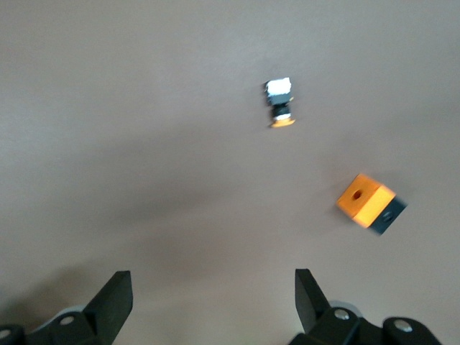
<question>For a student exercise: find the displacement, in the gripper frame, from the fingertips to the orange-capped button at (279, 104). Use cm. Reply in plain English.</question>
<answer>Shift 9.5 centimeters right, 14.0 centimeters up and 32.1 centimeters forward.</answer>
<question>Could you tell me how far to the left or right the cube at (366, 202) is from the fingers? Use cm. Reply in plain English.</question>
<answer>About 24.3 centimeters right, I think.</answer>
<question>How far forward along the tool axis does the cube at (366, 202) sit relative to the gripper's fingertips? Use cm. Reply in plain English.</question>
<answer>30.5 centimeters along the approach axis.</answer>
